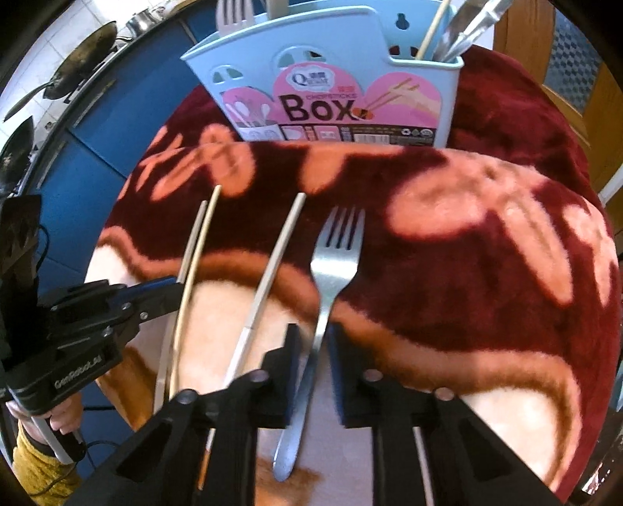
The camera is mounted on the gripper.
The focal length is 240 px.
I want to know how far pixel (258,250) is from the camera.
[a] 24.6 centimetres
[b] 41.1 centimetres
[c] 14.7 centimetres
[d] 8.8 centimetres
[c] 14.7 centimetres

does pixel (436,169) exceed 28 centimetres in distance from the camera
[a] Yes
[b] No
[b] No

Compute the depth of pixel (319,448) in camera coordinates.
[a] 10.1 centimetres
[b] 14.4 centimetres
[a] 10.1 centimetres

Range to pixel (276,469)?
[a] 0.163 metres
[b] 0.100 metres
[b] 0.100 metres

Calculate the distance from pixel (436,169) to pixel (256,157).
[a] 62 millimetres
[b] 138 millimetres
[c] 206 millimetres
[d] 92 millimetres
[b] 138 millimetres

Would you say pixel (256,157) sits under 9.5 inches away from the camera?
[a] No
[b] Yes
[b] Yes

